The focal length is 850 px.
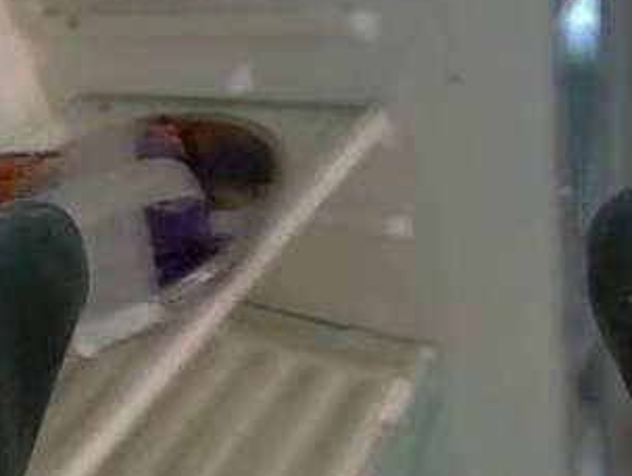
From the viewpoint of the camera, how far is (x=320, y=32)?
44.4cm

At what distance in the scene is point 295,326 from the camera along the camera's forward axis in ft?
1.91

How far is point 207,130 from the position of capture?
16.17 inches

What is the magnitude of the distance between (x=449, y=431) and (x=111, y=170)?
0.33m

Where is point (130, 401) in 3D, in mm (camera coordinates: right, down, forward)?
(-68, 60, 313)

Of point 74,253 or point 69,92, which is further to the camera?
point 69,92

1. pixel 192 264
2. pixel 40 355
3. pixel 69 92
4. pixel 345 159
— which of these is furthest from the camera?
pixel 69 92

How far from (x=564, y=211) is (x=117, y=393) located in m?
0.26

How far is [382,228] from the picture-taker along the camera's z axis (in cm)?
51.5

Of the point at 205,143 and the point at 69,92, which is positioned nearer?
the point at 205,143

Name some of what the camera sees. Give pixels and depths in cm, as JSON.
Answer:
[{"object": "ribbed cream plastic shelf", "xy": [242, 435], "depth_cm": 50.4}]

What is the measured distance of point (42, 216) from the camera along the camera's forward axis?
91 millimetres

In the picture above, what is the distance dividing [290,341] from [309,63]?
19.4 cm

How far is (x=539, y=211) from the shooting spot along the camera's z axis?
462mm

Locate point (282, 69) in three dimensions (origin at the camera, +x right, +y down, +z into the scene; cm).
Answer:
(-1.9, -9.4, 46.9)

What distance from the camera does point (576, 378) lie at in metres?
0.53

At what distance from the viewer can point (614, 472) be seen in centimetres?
57.9

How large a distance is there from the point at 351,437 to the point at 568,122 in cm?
21.4
